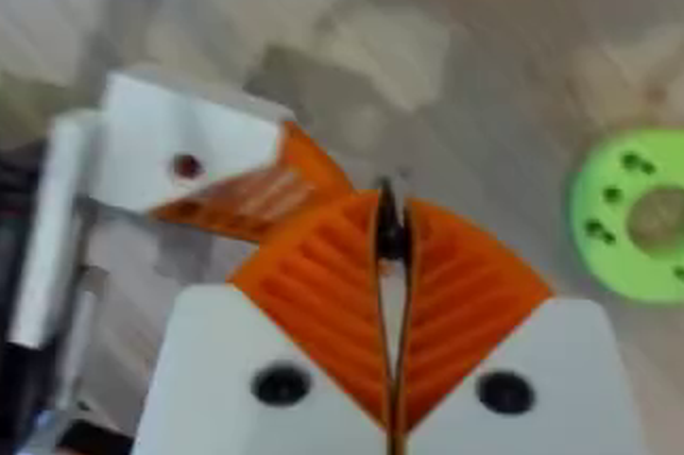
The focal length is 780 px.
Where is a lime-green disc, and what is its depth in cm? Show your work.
Location: (651, 160)
Opposite edges: (663, 130), (663, 302)
Apparent span = 302 − 130 = 172 px
Physical span ≈ 9.1 cm
Depth = focal length × physical span ÷ apparent span = 780 × 9.1 ÷ 172 = 41.3 cm
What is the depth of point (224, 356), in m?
0.122
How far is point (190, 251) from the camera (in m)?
0.439
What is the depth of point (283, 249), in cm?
15.3
